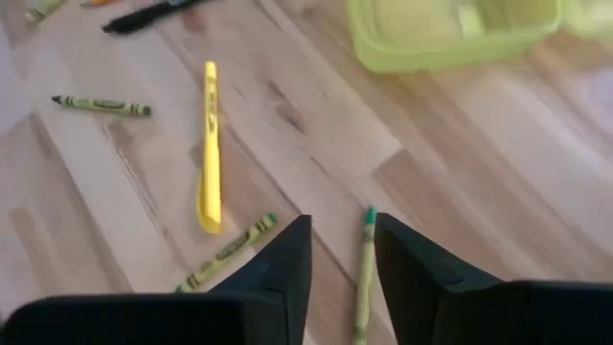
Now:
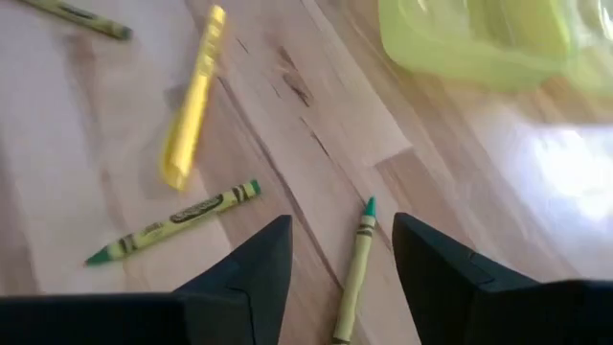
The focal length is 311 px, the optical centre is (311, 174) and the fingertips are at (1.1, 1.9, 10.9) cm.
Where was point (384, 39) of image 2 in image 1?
[360, 57]
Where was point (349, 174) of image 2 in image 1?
[348, 188]
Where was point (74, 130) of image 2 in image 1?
[136, 202]
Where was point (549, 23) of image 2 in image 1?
out of view
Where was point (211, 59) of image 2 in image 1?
[214, 116]
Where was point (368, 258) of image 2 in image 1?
[375, 259]
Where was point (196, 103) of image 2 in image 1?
[212, 159]
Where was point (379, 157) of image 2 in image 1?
[374, 164]
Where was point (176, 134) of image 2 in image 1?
[204, 190]
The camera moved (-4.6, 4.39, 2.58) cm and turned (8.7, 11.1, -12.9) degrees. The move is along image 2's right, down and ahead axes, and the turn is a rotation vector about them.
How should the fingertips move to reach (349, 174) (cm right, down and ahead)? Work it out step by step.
Match in image 1: (348, 188)
Lens distortion: small
With the camera's turn undone = (348, 188) rotated by (-8.7, -11.1, 12.9) degrees = (279, 237)
Parallax in x = 279 - 349 = -70 px
Pixels from centre = 279 - 311 = -32 px
Depth = (focal length · move right - pixels from centre · move ahead) / parallax = (311 · (-4.6) - (-32) · 2.58) / (-70) = (-1430.6 - (-82.56)) / (-70) = -1348.04 / (-70) = 19.3 cm
Right of the camera = (x - centre x) · depth / focal length = (349 - 311) · 19.3 / 311 = 2.4 cm
Down from the camera = (y - centre y) · depth / focal length = (174 - 174) · 19.3 / 311 = 0.0 cm
Offset = (right, down, depth) - fingertips = (2.4, 0.0, 19.3) - (1.1, 1.9, 10.9) = (1.3, -1.9, 8.4) cm
Between the fingers? no
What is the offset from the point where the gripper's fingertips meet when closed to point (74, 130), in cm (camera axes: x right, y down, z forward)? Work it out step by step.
Match in image 1: (136, 202)
Lens distortion: small
With the camera's turn undone = (136, 202) rotated by (-8.7, -11.1, 12.9) degrees = (34, 204)
Parallax in y = 204 - 130 = 74 px
Pixels from centre = 204 - 174 = 30 px
Depth = (focal length · move down - pixels from centre · move ahead) / parallax = (311 · 4.39 - 30 · 2.58) / 74 = (1365.29 - 77.4) / 74 = 1287.89 / 74 = 17.4 cm
Right of the camera ≈ -13.5 cm
Down from the camera ≈ -2.5 cm
Offset = (right, down, depth) - fingertips = (-13.5, -2.5, 17.4) - (1.1, 1.9, 10.9) = (-14.6, -4.4, 6.5) cm
Between the fingers? no
